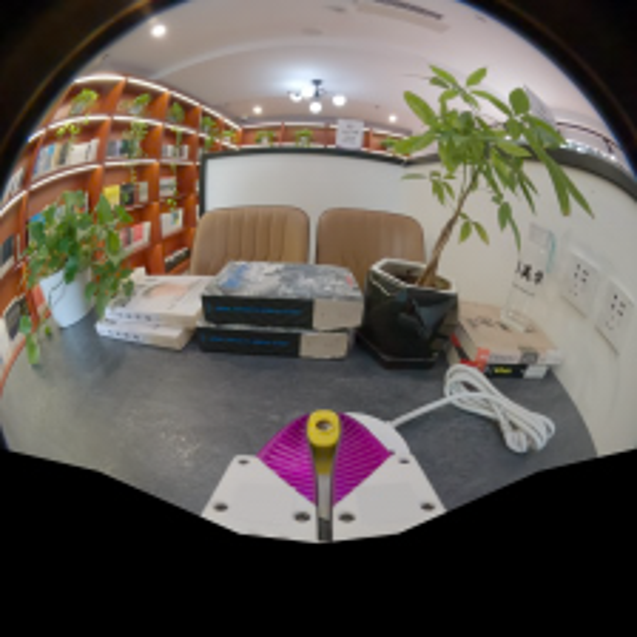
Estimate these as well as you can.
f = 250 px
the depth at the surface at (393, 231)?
828 mm
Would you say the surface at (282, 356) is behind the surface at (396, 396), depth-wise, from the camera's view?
yep
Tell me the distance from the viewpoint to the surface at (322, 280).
342 mm
